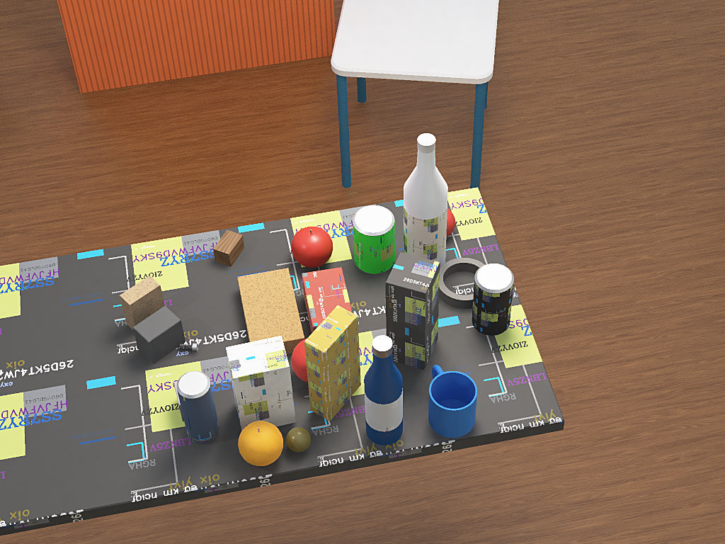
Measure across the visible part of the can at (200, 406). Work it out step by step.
Real size ≈ 5.0 cm
Edge pixels: (182, 410), (213, 404)
Apparent size = √((213 − 182)² + (410 − 404)²) = 32 px
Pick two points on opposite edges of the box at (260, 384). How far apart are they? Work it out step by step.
Real size ≈ 9.1 cm
Edge pixels: (233, 389), (290, 379)
Apparent size = √((290 − 233)² + (389 − 379)²) = 58 px
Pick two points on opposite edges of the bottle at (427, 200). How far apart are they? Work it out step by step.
Real size ≈ 7.4 cm
Edge pixels: (403, 200), (447, 200)
Apparent size = 447 − 403 = 44 px
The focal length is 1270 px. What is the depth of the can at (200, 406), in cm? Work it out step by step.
Distance = focal length × real size ÷ apparent size = 1270 × 5.0 ÷ 32 = 198.4 cm
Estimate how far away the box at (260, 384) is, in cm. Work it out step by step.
Distance = focal length × real size ÷ apparent size = 1270 × 9.1 ÷ 58 = 199.3 cm
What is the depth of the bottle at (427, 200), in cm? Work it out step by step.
Distance = focal length × real size ÷ apparent size = 1270 × 7.4 ÷ 44 = 213.6 cm
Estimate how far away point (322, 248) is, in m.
2.268
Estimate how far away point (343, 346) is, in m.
2.005
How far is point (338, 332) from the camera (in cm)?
197.7
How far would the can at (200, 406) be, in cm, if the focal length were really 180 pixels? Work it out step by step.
Distance = focal length × real size ÷ apparent size = 180 × 5.0 ÷ 32 = 28.1 cm
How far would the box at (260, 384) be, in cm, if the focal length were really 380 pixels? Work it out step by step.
Distance = focal length × real size ÷ apparent size = 380 × 9.1 ÷ 58 = 59.6 cm
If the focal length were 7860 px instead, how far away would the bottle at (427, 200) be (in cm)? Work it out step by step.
Distance = focal length × real size ÷ apparent size = 7860 × 7.4 ÷ 44 = 1321.9 cm
